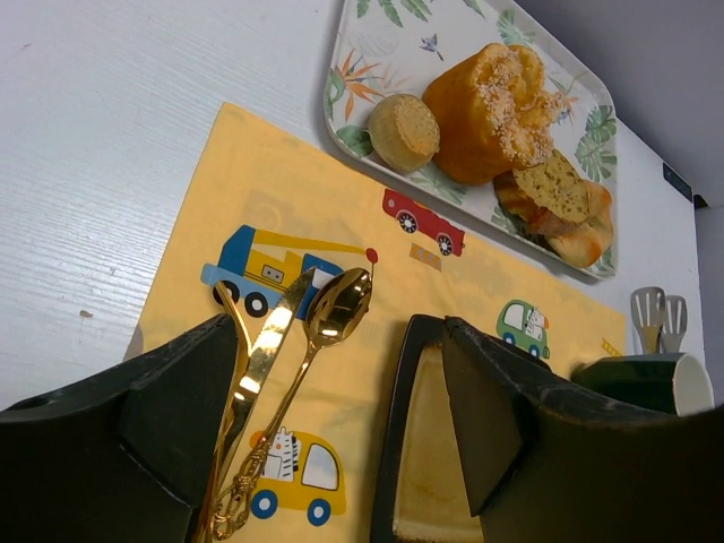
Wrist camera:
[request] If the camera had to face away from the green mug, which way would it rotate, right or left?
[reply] left
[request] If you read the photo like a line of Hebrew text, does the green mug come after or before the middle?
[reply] before
